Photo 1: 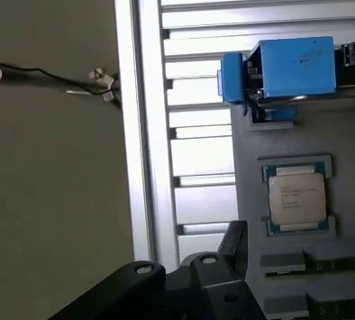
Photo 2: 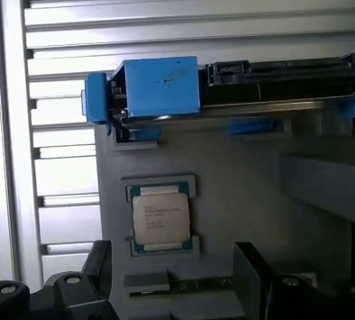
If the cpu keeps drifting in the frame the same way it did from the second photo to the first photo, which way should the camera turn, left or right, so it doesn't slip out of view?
right

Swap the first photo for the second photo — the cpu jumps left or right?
left

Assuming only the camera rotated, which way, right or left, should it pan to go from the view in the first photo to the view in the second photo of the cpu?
right

